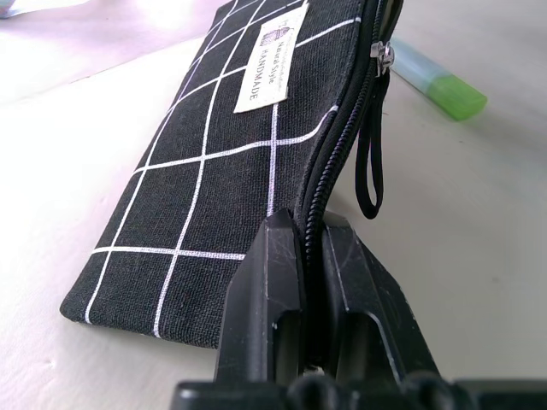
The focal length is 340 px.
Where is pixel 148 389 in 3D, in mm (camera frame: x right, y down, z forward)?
(-48, 70, 127)

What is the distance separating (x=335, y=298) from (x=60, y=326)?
5.20 inches

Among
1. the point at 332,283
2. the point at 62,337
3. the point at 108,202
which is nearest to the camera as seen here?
the point at 332,283

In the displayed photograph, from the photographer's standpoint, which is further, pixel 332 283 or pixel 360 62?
pixel 360 62

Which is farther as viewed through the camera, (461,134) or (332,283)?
(461,134)

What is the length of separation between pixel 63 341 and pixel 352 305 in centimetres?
13.2

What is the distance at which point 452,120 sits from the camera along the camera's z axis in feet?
0.752

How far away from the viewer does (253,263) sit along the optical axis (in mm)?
69

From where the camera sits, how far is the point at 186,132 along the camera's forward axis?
161 mm

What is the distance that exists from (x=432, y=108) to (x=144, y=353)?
231mm

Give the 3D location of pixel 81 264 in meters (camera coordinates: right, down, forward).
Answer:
(-0.091, 0.028, 0.158)

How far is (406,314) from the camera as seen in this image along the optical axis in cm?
6.2

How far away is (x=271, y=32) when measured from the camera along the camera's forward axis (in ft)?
0.527

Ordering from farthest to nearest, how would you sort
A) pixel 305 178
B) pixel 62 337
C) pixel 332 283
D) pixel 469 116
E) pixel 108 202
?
pixel 469 116 → pixel 108 202 → pixel 62 337 → pixel 305 178 → pixel 332 283

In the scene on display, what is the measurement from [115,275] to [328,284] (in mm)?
103

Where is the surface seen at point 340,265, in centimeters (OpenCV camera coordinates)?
(1.3, 1.2, 6.8)

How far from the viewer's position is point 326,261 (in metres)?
0.071

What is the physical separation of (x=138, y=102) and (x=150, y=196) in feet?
0.365

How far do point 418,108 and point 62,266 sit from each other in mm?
236

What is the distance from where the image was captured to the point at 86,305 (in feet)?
0.448

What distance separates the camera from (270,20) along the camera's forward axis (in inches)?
6.74

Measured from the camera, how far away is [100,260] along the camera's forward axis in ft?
0.485
